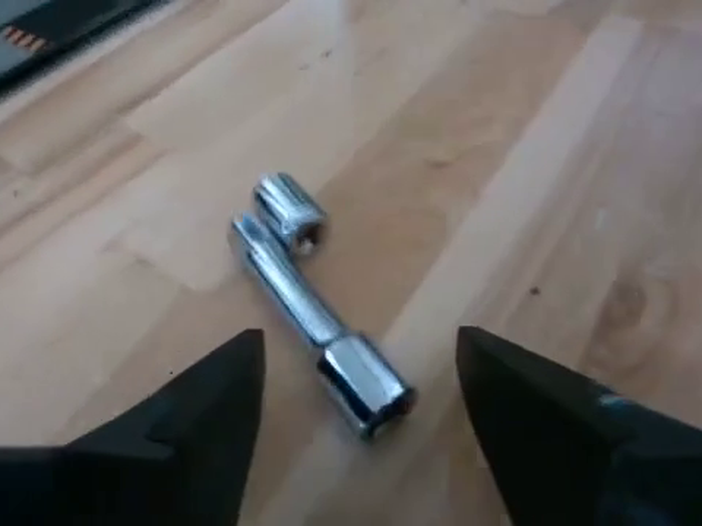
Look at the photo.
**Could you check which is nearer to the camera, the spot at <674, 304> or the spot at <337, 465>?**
The spot at <337, 465>

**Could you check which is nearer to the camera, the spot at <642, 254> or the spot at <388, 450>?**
The spot at <388, 450>

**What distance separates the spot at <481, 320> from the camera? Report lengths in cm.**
12.3 cm

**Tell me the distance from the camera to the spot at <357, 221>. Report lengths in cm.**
14.2 cm

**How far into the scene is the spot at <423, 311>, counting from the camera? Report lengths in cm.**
12.4 cm

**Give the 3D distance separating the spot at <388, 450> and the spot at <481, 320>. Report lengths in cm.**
4.1 cm

